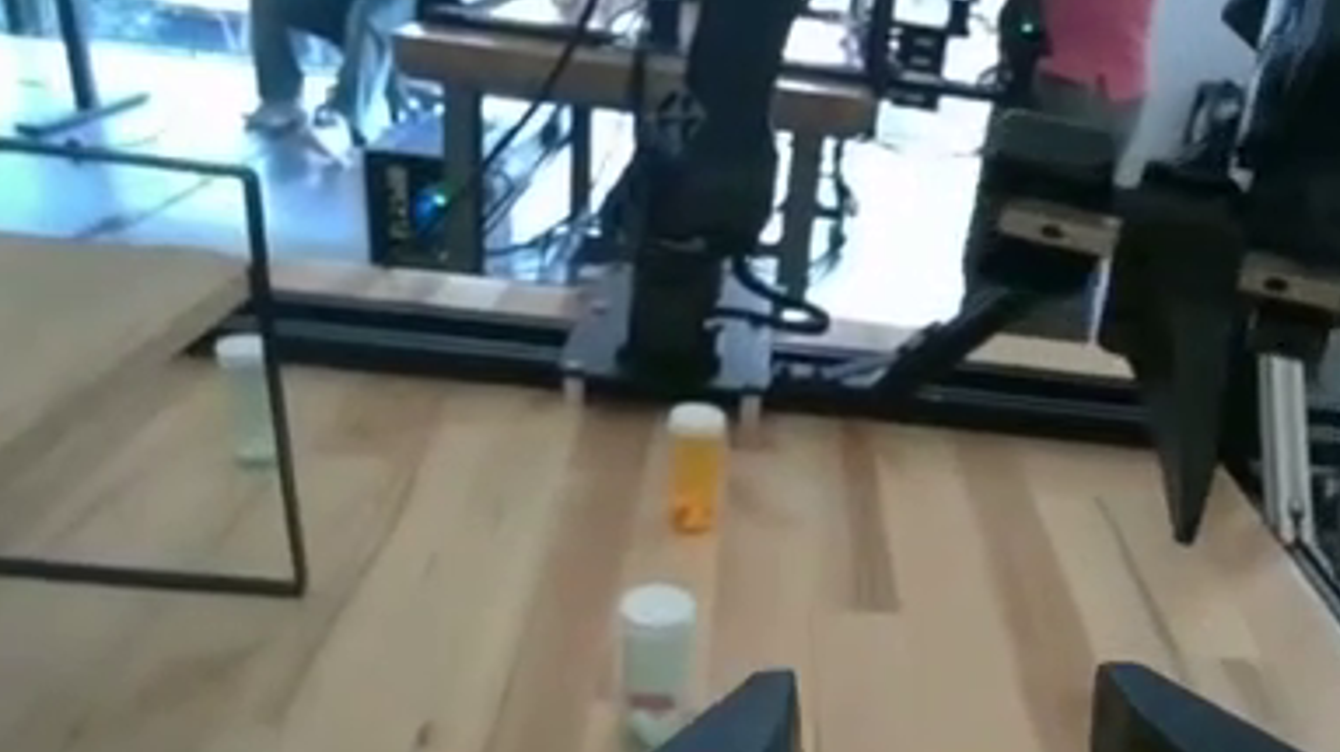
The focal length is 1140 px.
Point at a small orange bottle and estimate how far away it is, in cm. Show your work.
Position in the image: (694, 424)
Edges: (697, 403), (697, 533)
Size in pixels = 533 - 403 = 130 px
True size: about 6.7 cm
Distance from the camera = focal length * true size / size in pixels = 1140 * 6.7 / 130 = 58.8 cm
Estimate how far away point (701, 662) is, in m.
0.49
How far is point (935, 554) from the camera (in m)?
0.59
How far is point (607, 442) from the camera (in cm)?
65.4
